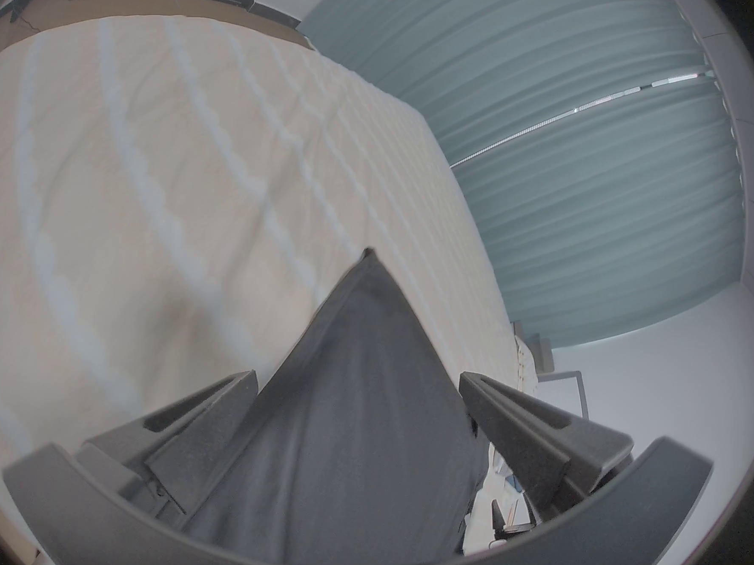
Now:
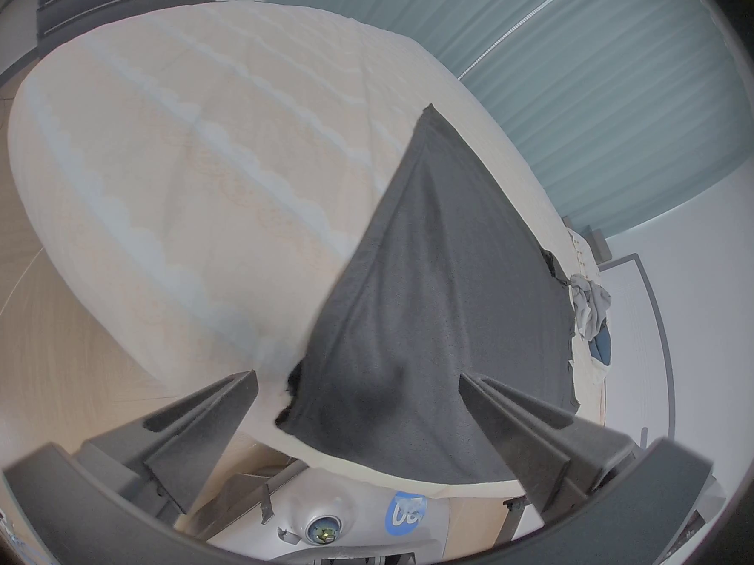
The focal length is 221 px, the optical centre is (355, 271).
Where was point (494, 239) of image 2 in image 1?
[385, 465]
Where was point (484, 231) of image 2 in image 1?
[368, 467]
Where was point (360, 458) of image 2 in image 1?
out of view
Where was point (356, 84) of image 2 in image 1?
[245, 218]
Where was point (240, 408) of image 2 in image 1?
on the gripper
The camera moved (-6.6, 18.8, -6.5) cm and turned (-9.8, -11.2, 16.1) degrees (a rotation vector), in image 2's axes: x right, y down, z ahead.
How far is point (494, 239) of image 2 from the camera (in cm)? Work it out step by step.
Match in image 1: (385, 465)
Lens distortion: too large to triangulate
Depth by eye: about 26.0 cm
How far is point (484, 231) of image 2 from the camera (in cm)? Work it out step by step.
Match in image 1: (368, 467)
Lens distortion: too large to triangulate
Depth by eye: about 24.6 cm
